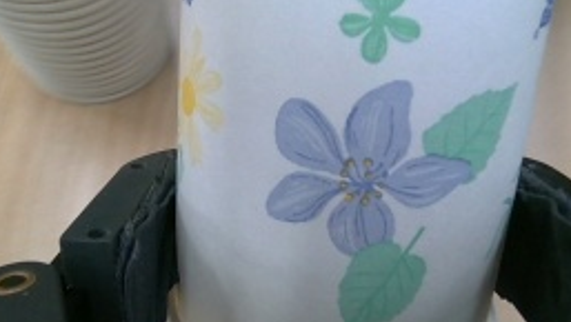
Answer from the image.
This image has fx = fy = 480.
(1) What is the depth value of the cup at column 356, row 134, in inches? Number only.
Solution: 2.5
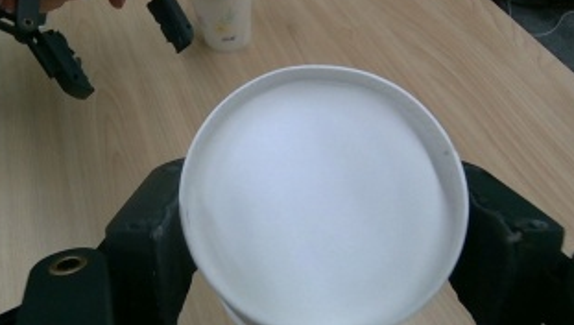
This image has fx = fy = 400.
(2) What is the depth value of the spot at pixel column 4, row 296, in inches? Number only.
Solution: 12.2
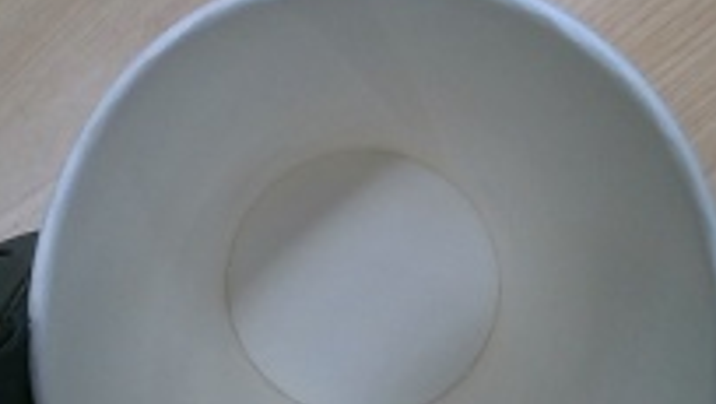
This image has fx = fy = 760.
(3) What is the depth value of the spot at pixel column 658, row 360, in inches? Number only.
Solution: 3.6
